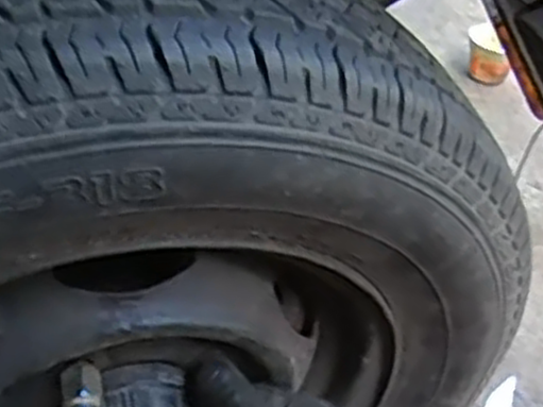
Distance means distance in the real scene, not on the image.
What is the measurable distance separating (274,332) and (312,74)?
19.1 cm

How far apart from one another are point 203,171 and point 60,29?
3.04 inches

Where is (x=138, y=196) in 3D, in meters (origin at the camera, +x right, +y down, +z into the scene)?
(-0.054, -0.003, 0.341)

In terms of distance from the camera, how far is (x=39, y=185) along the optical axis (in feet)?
1.067

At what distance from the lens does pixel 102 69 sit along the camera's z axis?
31.7 cm

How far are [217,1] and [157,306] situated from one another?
17.1 centimetres

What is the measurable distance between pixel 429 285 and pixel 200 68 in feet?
0.667

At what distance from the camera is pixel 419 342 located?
0.514 m

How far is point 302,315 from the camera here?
534mm

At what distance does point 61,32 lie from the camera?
0.317 metres

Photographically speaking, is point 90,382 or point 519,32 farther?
point 519,32

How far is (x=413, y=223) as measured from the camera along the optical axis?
0.407 m

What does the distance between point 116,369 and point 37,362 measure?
0.194ft

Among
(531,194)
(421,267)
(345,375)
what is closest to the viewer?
(421,267)

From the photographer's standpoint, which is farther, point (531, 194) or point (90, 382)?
point (531, 194)

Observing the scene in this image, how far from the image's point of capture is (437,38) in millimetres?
1626

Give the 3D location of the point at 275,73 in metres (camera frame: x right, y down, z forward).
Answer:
(0.002, -0.054, 0.339)

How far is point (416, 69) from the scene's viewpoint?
0.394 metres

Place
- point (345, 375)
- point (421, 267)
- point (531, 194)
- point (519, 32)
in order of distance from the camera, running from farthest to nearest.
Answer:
point (531, 194) > point (519, 32) > point (345, 375) > point (421, 267)

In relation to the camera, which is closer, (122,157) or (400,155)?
(122,157)

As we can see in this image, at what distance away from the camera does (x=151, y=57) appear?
32.2cm

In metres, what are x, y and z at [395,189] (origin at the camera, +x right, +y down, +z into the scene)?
(0.060, -0.007, 0.386)

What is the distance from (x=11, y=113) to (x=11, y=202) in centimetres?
3.6
